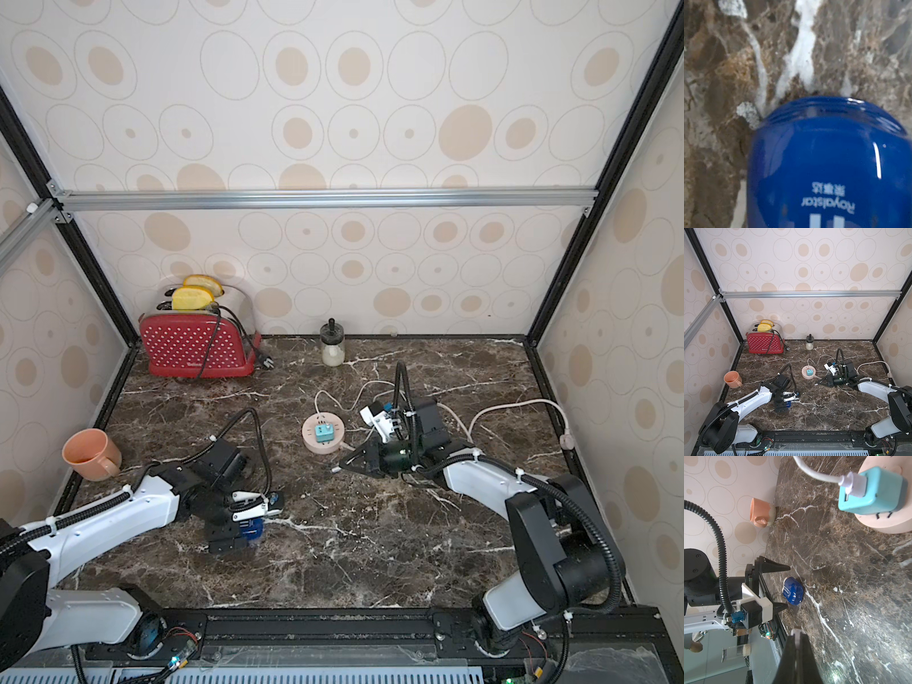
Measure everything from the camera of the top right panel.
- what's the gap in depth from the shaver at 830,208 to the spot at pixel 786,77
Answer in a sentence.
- Compared with the shaver at 830,208, the spot at pixel 786,77 is farther from the lens by 2.1 centimetres.
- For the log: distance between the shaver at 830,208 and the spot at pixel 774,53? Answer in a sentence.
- The direct distance between the shaver at 830,208 and the spot at pixel 774,53 works out to 5.2 centimetres.
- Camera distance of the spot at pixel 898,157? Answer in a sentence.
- The camera's distance to the spot at pixel 898,157 comes out to 9.0 centimetres.
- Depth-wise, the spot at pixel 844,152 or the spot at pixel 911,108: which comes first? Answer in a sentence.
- The spot at pixel 844,152 and the spot at pixel 911,108 differ in depth, and the closer of them is the spot at pixel 844,152.
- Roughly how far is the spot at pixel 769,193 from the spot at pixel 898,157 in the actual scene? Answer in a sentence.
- The real-world distance between the spot at pixel 769,193 and the spot at pixel 898,157 is approximately 3.9 centimetres.
